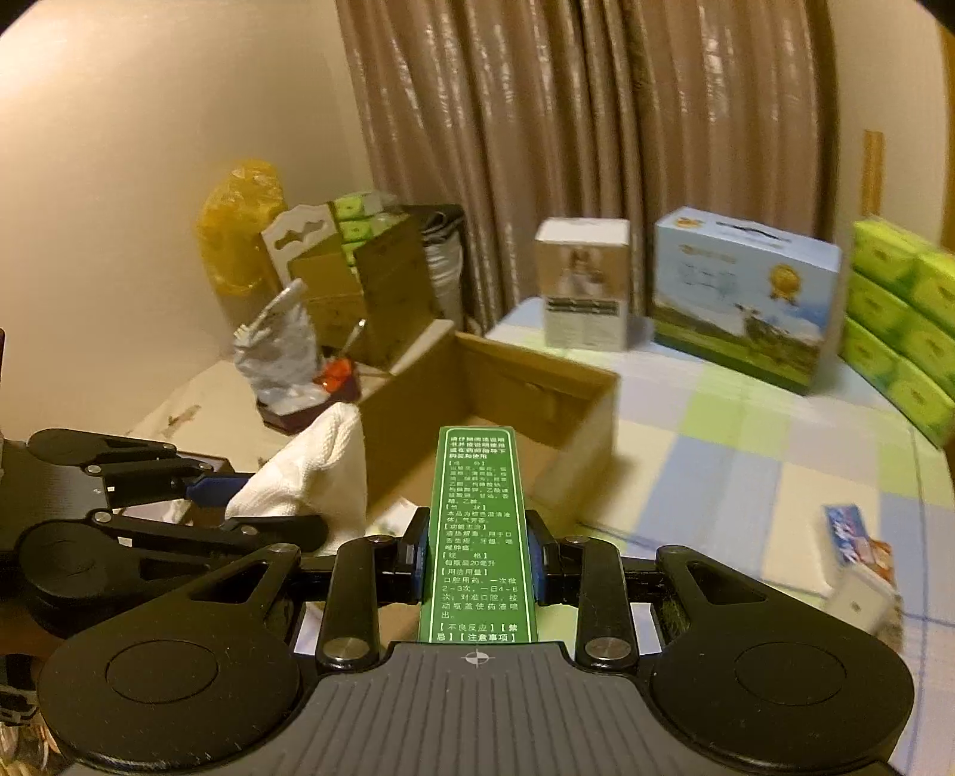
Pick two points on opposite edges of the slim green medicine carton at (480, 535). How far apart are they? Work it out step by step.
Physical span ≈ 2.6 cm
Edges: (428, 534), (527, 536)
Span in the image = √((527 − 428)² + (536 − 534)²) = 99 px
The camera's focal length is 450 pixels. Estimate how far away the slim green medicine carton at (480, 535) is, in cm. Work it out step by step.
Depth = focal length × physical span ÷ span in the image = 450 × 2.6 ÷ 99 = 11.8 cm
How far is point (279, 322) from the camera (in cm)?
112.6
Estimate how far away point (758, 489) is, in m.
0.434
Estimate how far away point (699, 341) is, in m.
0.619
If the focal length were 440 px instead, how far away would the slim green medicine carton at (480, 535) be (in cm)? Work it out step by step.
Depth = focal length × physical span ÷ span in the image = 440 × 2.6 ÷ 99 = 11.6 cm
